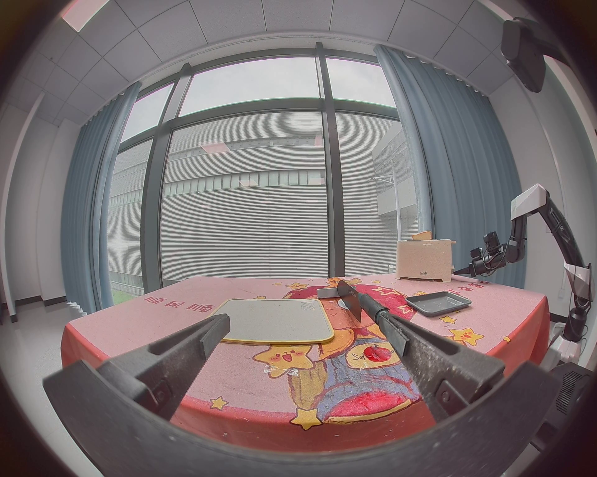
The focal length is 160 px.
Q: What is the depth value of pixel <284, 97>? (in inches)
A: 44.0 in.
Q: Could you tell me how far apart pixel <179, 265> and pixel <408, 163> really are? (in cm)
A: 199.3 cm.
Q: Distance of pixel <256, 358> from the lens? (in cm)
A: 19.4 cm.
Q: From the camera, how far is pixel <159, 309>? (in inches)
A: 12.0 in.
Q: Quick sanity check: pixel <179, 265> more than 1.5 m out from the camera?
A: No.
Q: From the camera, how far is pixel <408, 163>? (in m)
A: 1.069 m.
